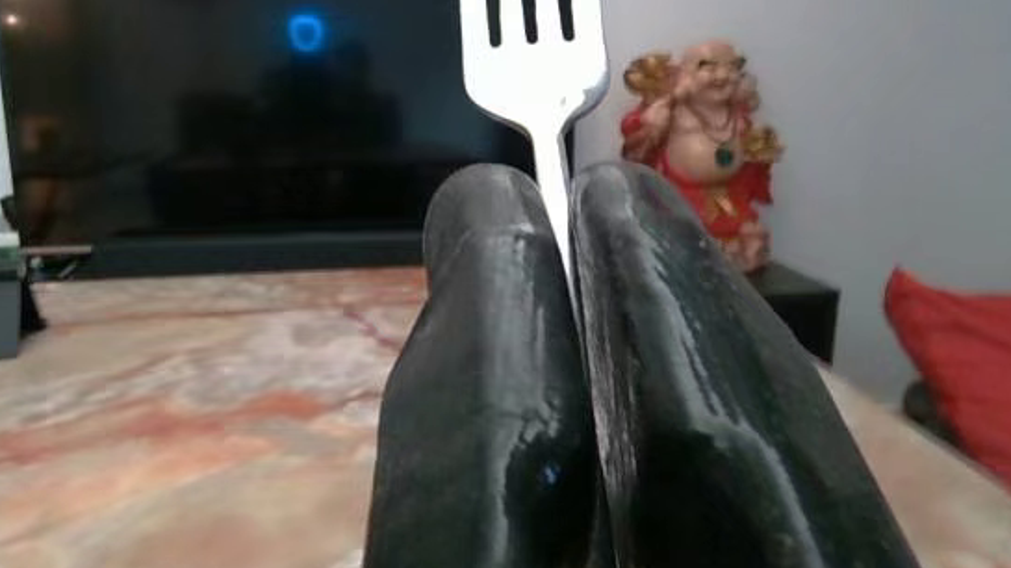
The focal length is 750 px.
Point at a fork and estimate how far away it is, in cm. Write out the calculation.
Location: (538, 84)
Endpoints: (465, 67), (606, 56)
Size in pixels = sqrt((606 - 465)^2 + (67 - 56)^2) = 141 px
Real size ≈ 2.3 cm
Distance = focal length * real size / size in pixels = 750 * 2.3 / 141 = 12.2 cm
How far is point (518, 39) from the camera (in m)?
0.124
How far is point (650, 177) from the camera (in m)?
0.091
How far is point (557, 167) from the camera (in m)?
0.103
